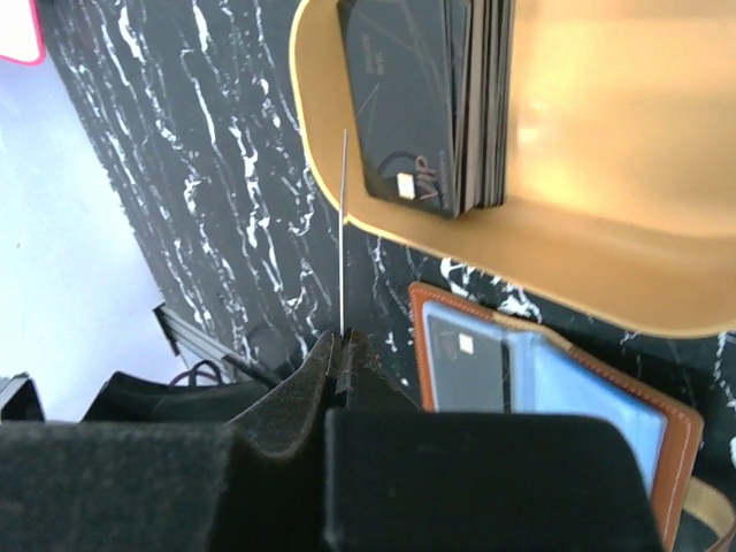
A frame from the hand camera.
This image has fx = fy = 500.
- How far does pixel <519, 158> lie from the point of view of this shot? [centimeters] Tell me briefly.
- 20.4 cm or so.
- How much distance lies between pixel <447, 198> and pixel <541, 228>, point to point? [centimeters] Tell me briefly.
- 4.0 cm or so.
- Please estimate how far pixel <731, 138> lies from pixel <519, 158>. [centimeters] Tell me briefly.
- Estimated: 7.3 cm.
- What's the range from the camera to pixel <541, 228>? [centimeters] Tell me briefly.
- Maybe 20.2 cm.
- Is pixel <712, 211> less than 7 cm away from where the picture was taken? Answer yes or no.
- No.
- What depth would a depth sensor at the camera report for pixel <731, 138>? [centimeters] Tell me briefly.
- Roughly 14.8 cm.
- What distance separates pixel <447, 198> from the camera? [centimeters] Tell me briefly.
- It's roughly 20.8 cm from the lens.
